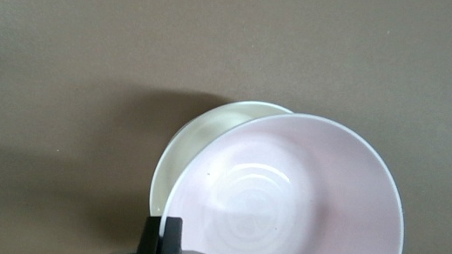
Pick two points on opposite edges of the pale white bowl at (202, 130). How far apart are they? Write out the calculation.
Actual size ≈ 9.6 cm
Edges: (150, 187), (259, 101)
Apparent size = sqrt((259 - 150)^2 + (187 - 101)^2) = 139 px
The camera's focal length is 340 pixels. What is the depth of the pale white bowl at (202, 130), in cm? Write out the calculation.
Distance from the camera = focal length * actual size / apparent size = 340 * 9.6 / 139 = 23.5 cm
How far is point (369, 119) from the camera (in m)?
0.262
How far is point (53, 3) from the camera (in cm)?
20.4
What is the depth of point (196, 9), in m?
0.222
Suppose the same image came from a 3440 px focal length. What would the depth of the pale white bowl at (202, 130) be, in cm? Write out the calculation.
Distance from the camera = focal length * actual size / apparent size = 3440 * 9.6 / 139 = 237.6 cm
